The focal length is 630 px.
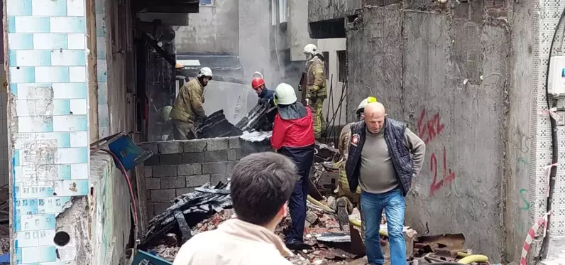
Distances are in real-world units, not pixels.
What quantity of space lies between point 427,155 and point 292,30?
1772cm

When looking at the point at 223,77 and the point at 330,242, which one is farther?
the point at 223,77

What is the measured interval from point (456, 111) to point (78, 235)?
4628 millimetres

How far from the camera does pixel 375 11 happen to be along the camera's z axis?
31.9 feet

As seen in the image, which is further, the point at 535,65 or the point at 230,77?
the point at 230,77

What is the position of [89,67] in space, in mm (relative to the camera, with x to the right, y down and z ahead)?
(-1626, -543, 5273)

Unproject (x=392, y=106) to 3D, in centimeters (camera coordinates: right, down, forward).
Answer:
(163, -38, 924)

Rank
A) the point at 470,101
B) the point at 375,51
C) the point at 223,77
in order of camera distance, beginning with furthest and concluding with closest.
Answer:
the point at 223,77
the point at 375,51
the point at 470,101

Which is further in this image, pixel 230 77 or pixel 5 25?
pixel 230 77

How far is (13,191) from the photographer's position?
417cm

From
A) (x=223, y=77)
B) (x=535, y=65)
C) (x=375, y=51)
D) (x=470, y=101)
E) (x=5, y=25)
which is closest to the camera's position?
(x=5, y=25)

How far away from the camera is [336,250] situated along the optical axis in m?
7.87

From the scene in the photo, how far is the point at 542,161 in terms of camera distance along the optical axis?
5.75m

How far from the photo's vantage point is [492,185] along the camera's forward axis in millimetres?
6504

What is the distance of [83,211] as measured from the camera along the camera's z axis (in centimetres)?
436

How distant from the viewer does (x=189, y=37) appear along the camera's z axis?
32156mm

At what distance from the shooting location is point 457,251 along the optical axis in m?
6.91

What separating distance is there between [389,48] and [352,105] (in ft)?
6.93

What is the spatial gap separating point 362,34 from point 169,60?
19.0 ft

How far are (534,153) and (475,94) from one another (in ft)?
4.14

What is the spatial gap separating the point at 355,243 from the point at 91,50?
389cm

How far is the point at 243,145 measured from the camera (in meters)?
11.5

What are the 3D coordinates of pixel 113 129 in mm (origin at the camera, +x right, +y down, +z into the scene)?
(-1737, -29, 6438)
